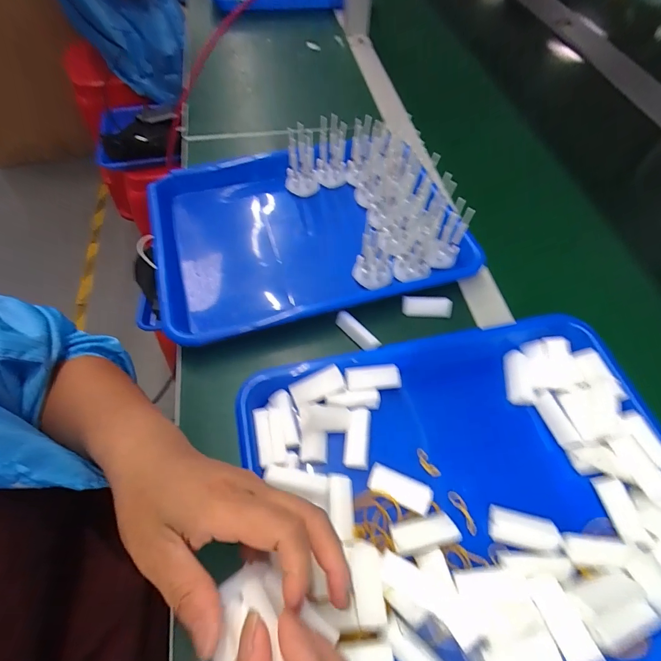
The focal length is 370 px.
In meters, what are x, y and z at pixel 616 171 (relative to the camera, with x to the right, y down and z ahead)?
(0.840, -0.465, 1.088)

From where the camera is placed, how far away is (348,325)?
0.362 meters

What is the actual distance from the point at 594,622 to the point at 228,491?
0.784 ft

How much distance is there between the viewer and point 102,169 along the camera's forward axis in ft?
4.064

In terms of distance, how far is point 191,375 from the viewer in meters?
0.348

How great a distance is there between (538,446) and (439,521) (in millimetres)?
126

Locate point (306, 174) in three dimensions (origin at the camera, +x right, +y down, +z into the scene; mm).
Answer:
(-28, -184, 436)

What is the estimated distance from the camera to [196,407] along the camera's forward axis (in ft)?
1.128

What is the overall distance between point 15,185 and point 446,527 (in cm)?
170.0

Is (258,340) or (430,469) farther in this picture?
(258,340)

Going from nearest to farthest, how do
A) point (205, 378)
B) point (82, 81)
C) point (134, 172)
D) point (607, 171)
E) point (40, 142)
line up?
point (205, 378) → point (134, 172) → point (82, 81) → point (607, 171) → point (40, 142)

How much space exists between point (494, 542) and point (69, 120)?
155.3cm

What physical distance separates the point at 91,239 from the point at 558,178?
5.122 ft

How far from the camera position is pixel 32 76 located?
3.769 ft

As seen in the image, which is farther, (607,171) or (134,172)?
(607,171)

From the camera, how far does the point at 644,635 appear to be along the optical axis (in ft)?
0.760

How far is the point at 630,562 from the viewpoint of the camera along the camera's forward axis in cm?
25.4

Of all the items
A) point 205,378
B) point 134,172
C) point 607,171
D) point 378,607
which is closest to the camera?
point 378,607

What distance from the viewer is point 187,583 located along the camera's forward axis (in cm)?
17.5

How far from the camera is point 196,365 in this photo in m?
0.353

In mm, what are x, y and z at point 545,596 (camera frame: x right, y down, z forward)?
(140, 173, 242)

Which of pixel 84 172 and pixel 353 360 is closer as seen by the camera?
pixel 353 360

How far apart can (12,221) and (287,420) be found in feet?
4.944
